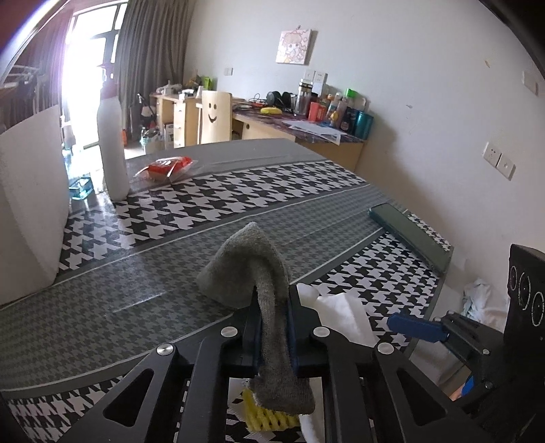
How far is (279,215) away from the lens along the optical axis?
274 mm

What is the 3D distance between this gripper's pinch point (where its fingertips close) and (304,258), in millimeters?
99

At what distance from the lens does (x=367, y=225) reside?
29.9 centimetres

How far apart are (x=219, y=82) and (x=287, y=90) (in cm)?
112.9

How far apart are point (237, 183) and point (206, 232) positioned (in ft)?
0.41

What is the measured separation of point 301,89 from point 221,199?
1.05 m

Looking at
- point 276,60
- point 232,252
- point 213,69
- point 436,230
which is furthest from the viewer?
point 213,69

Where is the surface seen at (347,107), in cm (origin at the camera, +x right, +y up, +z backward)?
(40.1, 71.4, -94.5)

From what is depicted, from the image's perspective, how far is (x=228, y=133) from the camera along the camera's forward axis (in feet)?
3.07

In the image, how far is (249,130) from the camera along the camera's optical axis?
0.85 meters

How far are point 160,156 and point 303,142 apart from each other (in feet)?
1.56

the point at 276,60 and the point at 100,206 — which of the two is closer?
the point at 100,206

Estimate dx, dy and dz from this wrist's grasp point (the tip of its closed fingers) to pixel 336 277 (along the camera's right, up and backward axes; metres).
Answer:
(0.064, -0.007, -0.079)

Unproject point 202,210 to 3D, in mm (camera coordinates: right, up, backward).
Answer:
(-91, 34, -254)

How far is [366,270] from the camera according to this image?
225 millimetres

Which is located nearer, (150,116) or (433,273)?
(433,273)

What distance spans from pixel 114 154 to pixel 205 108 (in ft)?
3.50

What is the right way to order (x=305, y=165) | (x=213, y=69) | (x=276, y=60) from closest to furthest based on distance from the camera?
(x=305, y=165)
(x=276, y=60)
(x=213, y=69)

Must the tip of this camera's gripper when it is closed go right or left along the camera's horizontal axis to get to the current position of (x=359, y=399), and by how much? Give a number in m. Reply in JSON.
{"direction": "right", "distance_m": 0.025}

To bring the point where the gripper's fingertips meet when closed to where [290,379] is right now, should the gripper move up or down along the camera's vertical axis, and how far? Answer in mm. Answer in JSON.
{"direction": "down", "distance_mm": 34}

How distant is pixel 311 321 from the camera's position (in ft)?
0.29

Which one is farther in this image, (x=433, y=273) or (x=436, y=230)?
(x=436, y=230)

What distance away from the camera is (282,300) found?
0.11 meters

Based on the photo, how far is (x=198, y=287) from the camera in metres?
0.17

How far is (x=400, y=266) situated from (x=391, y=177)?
0.93 m

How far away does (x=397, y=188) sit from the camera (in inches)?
37.79

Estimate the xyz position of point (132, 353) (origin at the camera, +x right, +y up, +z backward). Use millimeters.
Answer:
(-106, -87, -112)
